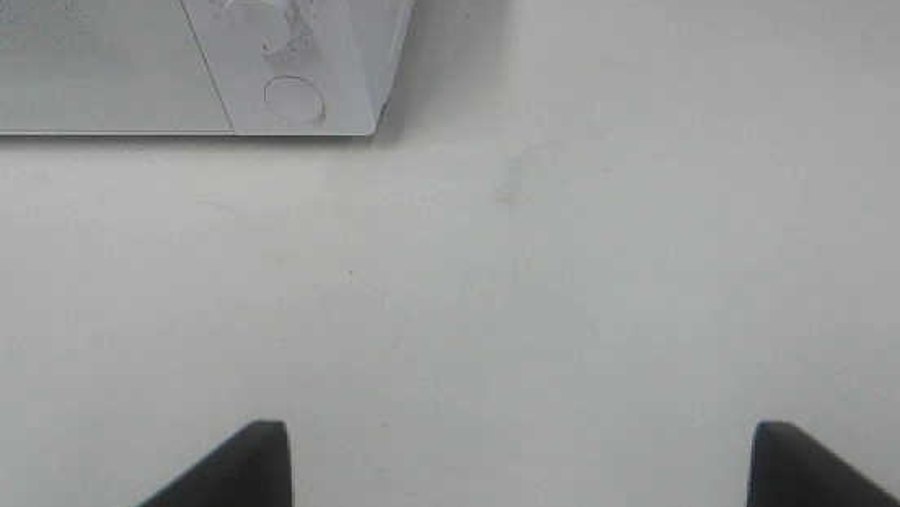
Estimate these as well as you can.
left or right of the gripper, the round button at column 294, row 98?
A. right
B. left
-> B. left
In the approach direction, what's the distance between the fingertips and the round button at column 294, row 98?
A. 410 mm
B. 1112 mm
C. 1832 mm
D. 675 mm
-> A. 410 mm
